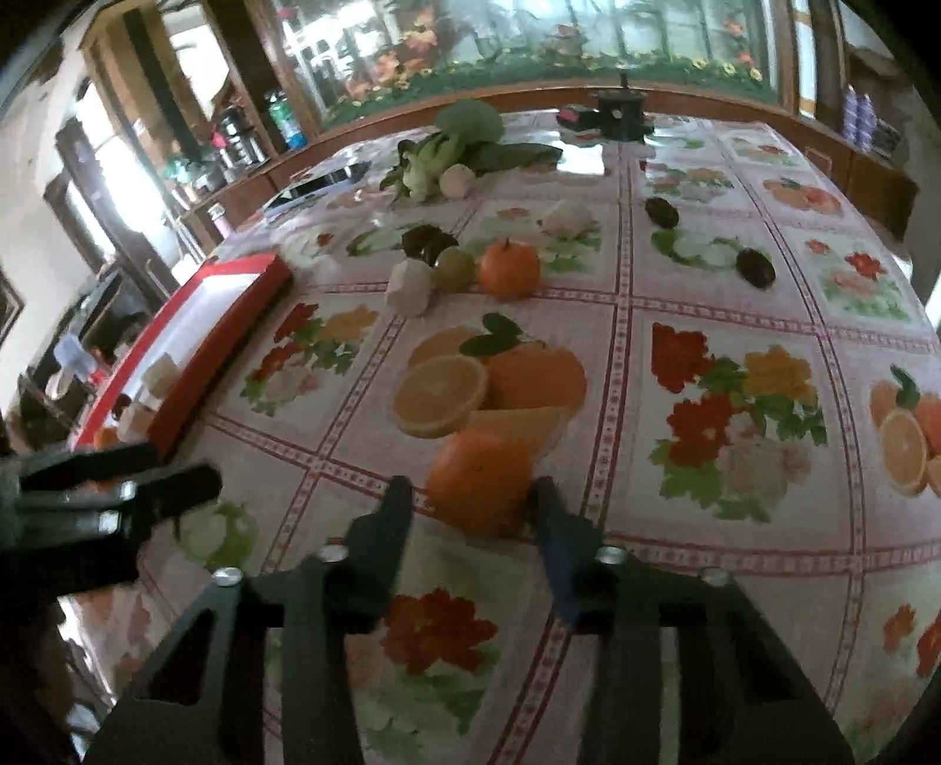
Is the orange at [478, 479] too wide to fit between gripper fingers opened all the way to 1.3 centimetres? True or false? true
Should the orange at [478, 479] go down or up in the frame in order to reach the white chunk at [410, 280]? up
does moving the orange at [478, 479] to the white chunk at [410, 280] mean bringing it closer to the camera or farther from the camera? farther
